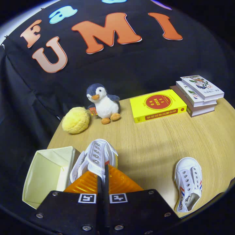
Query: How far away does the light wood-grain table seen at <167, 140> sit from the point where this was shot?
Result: 35.7 cm
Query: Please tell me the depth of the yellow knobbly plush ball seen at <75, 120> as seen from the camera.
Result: 50.0 cm
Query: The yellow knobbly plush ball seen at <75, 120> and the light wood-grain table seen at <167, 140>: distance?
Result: 42.5 cm
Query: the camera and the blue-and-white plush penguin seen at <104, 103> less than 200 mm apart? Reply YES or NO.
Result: NO
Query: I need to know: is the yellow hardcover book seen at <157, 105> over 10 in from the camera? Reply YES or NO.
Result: YES
